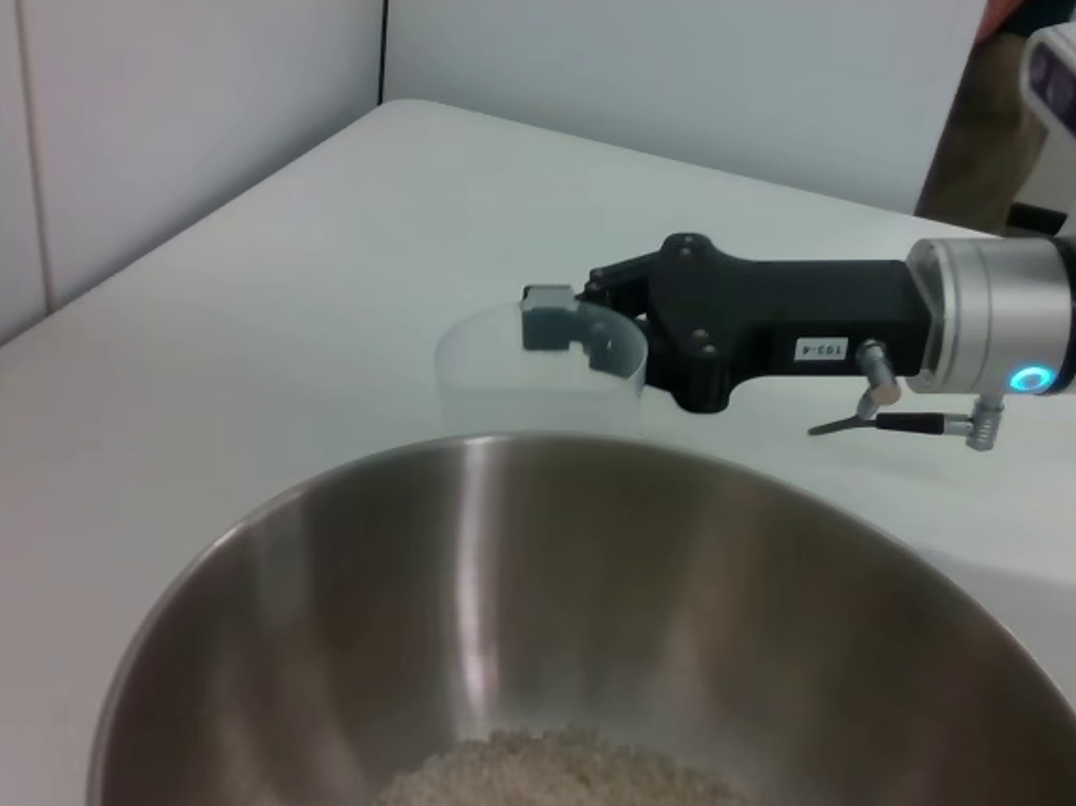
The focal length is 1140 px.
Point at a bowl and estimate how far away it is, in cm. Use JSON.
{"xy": [434, 596], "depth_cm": 33.9}
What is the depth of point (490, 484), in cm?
33.9
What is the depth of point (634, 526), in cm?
34.8
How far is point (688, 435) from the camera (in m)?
0.505
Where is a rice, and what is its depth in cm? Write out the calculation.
Pixel: (517, 784)
Edge pixels: (392, 782), (724, 782)
Size in pixels = 724 - 392 = 332 px
Physical size ≈ 9.8 cm
Depth = focal length · physical size / size in pixels = 1140 · 9.8 / 332 = 33.7 cm
